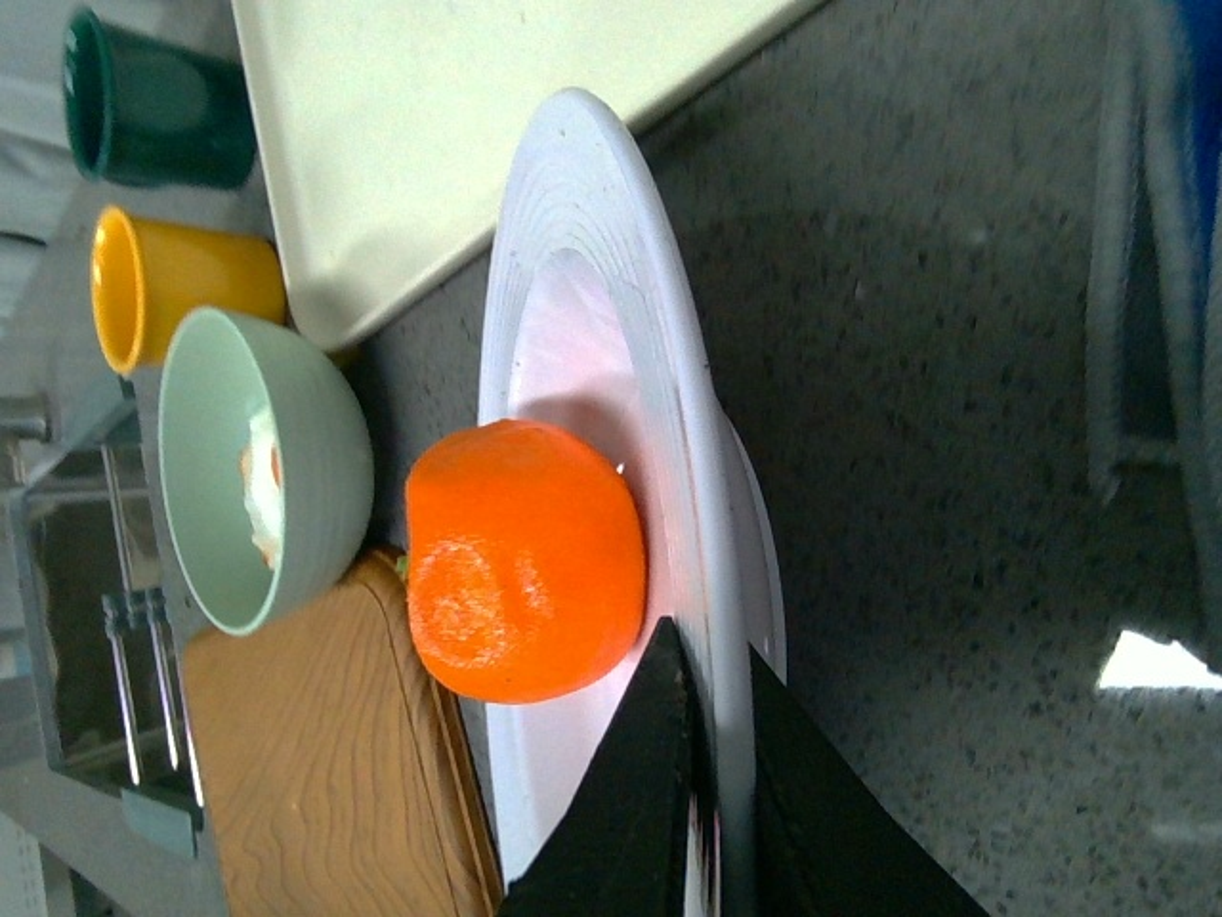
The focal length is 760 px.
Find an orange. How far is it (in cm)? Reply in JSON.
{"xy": [527, 560], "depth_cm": 14.3}
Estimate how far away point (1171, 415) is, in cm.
12.8
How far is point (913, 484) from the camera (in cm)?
16.8
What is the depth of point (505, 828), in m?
0.225
